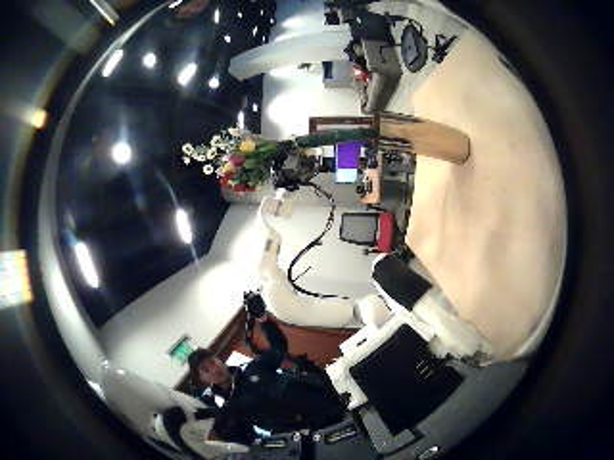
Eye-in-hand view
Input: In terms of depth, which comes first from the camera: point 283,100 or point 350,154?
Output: point 350,154
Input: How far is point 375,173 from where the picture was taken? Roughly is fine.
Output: 136 cm
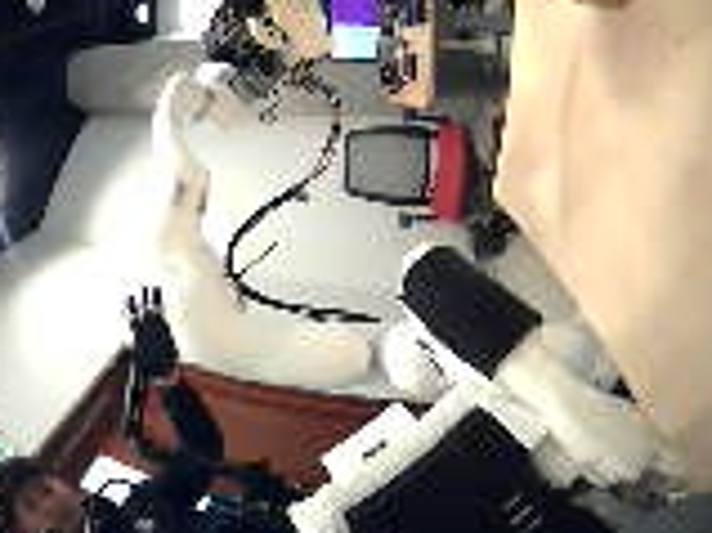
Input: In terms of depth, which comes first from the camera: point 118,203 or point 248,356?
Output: point 248,356
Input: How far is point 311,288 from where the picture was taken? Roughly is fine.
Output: 227 cm
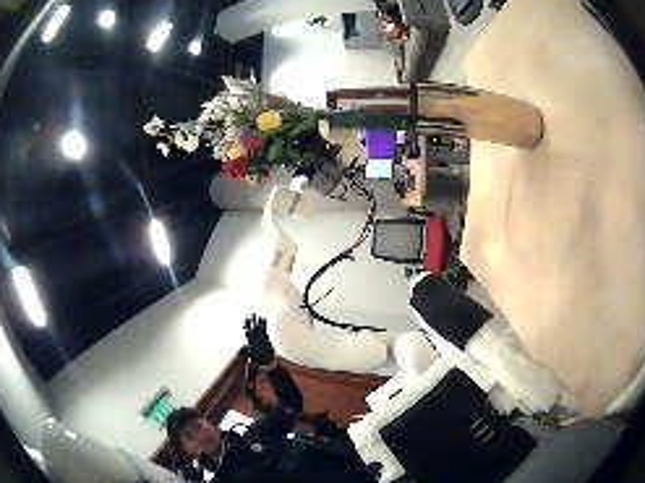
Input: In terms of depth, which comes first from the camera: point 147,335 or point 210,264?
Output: point 147,335
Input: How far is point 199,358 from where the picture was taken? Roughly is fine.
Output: 156 cm
